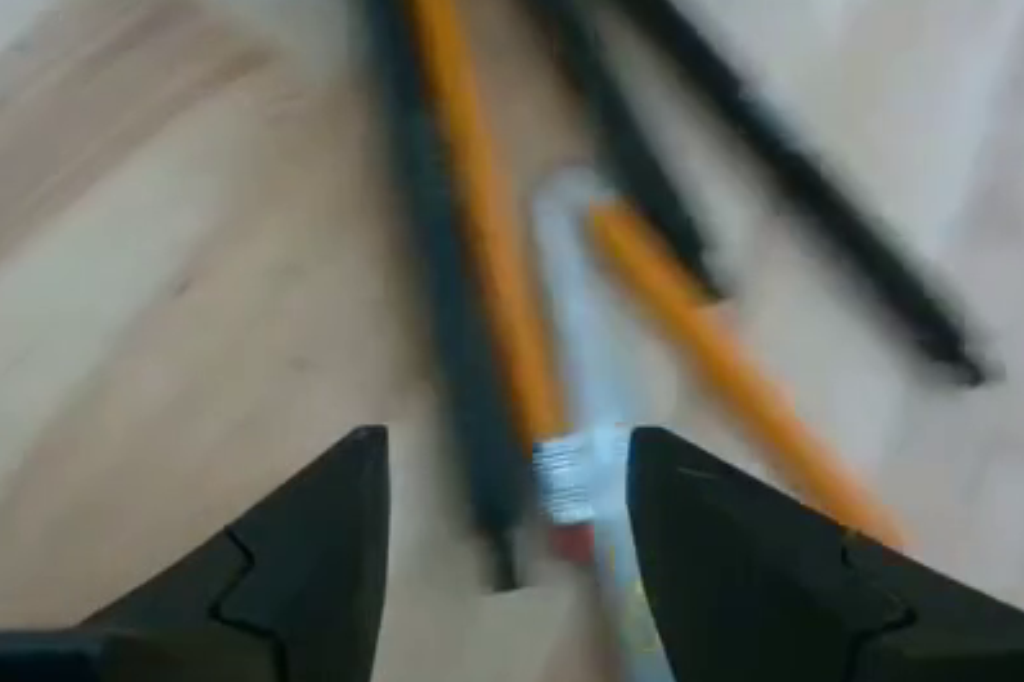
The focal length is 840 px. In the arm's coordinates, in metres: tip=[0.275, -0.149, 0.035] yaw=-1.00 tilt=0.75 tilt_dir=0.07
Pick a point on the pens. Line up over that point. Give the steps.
Pens: at (425, 232)
Spot straight below the gripper: (408, 486)
Offset right in the image ≈ 0.003 m
Offset up in the image ≈ 0.046 m
Image right, in the arm's axes = (cos(yaw), sin(yaw)) = (cos(-1.00), sin(-1.00)) = (0.540, -0.841)
Image up, in the arm's axes = (-sin(yaw), cos(yaw)) = (0.841, 0.540)
Move = offset right · image right + offset up · image up = 0.003 · (0.540, -0.841) + 0.046 · (0.841, 0.540) = (0.040, 0.022) m
Target = tip + move = (0.275, -0.149) + (0.040, 0.022) = (0.315, -0.127) m
Length of the move = √(0.040² + 0.022²) = 0.046 m
Lined up before moving (within 0.02 m)? 0.046 ≥ 0.02, so no
